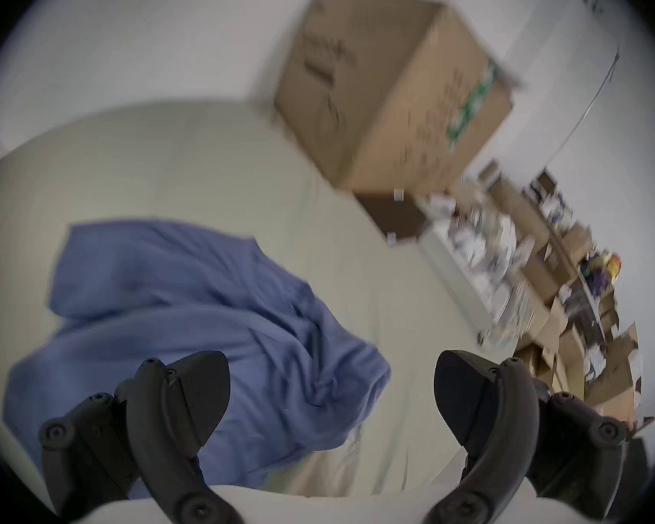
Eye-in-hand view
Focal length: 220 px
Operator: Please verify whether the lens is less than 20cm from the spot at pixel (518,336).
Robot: Nope.
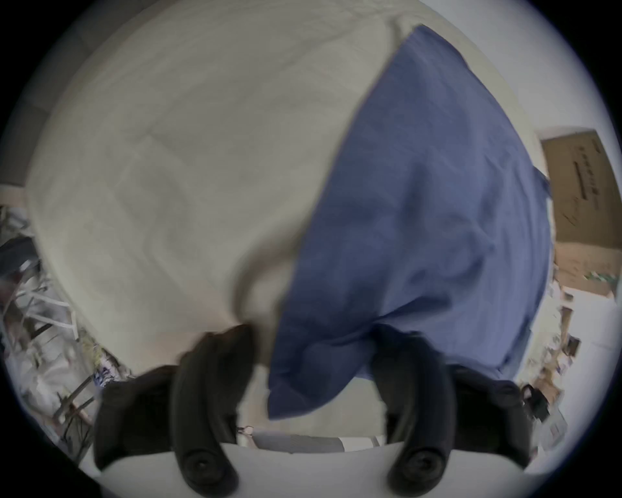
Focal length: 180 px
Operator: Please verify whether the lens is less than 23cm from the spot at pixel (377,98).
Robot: Yep.
